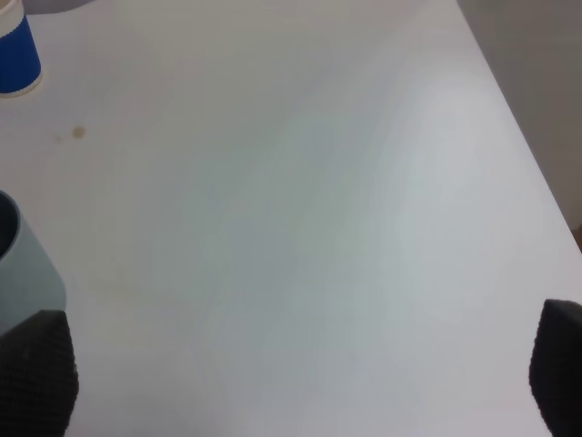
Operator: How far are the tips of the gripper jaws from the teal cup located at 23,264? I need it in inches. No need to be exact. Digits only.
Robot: 11
